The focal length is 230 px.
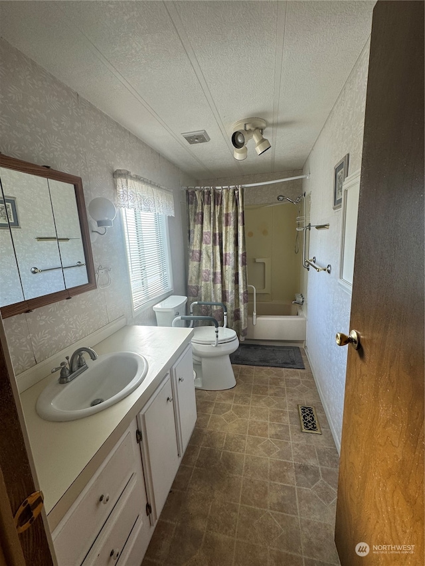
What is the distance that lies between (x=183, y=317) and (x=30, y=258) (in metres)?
1.34

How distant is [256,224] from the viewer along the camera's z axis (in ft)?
11.9

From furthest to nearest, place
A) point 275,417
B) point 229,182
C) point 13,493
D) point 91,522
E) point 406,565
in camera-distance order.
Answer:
point 229,182 > point 275,417 > point 91,522 > point 406,565 > point 13,493

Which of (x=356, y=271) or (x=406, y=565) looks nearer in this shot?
(x=406, y=565)

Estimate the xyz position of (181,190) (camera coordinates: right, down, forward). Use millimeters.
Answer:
(-387, -1158, 2879)

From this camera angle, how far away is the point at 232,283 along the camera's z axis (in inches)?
113

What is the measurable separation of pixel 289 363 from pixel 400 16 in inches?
104

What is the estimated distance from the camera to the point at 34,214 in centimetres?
108

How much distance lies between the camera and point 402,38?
566 mm

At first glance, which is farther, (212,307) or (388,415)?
(212,307)

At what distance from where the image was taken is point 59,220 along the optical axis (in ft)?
3.95

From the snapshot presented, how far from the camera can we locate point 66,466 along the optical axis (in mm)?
680

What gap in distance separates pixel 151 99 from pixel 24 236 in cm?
110

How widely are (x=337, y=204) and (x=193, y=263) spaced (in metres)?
1.76

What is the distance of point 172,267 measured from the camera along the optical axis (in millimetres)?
2633

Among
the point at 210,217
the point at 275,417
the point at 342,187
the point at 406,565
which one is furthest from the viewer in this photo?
the point at 210,217

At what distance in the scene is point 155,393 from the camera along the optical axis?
1122mm

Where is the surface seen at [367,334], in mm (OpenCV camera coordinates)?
(513, 169, 759)

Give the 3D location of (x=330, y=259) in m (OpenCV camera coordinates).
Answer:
(0.89, -0.18, 1.74)

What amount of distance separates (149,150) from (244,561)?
2814 millimetres

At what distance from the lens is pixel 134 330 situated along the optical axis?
1642 mm

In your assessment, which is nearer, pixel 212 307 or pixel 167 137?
pixel 167 137

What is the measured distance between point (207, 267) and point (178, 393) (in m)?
1.72
